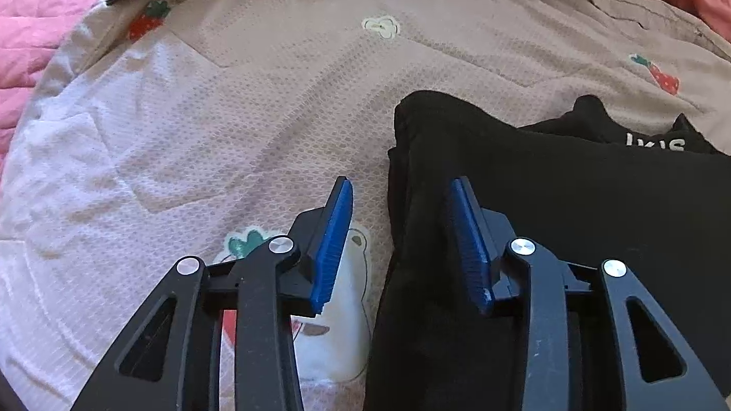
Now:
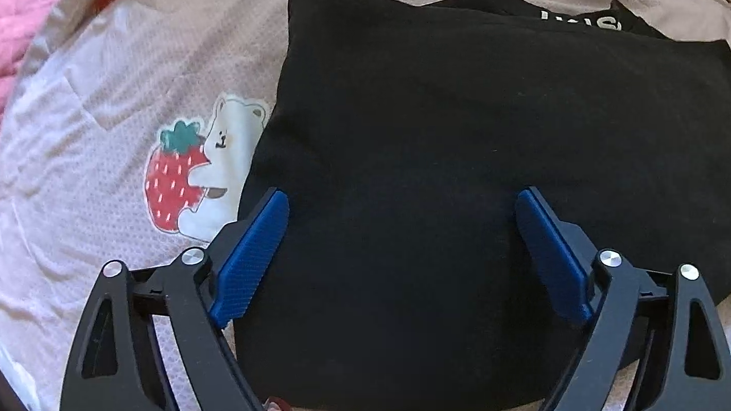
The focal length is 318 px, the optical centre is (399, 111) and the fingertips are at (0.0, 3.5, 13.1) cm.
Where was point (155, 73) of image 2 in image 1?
[212, 155]
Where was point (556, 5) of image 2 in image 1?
[635, 122]
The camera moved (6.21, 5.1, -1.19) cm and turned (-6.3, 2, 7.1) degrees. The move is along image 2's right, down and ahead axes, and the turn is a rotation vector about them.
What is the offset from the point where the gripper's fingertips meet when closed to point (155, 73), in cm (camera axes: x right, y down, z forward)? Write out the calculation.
Match in image 1: (212, 155)
Lens distortion: too large to triangulate
Estimated depth ≈ 18.3 cm
Right of the camera ≈ -18.1 cm
Down from the camera ≈ -2.8 cm
From the fingertips = (right, down, depth) - fingertips = (-18.1, -2.8, 18.3) - (0.0, 3.5, 13.1) = (-18.1, -6.3, 5.2) cm
Would closing now pinch that exact spot? no
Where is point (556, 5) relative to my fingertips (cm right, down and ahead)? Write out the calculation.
Match in image 1: (635, 122)
Lens distortion: too large to triangulate
Estimated depth ≈ 23.6 cm
Right of the camera ≈ 13.3 cm
Down from the camera ≈ -8.9 cm
From the fingertips = (right, down, depth) - fingertips = (13.3, -8.9, 23.6) - (0.0, 3.5, 13.1) = (13.3, -12.4, 10.5) cm
Would closing now pinch that exact spot? no
